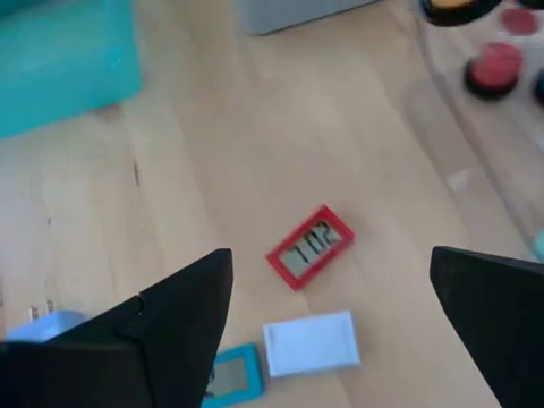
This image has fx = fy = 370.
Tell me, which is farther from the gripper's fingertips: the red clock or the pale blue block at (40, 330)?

The pale blue block

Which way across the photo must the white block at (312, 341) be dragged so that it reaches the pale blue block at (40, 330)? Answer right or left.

Left

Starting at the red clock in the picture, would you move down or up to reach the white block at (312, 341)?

Down

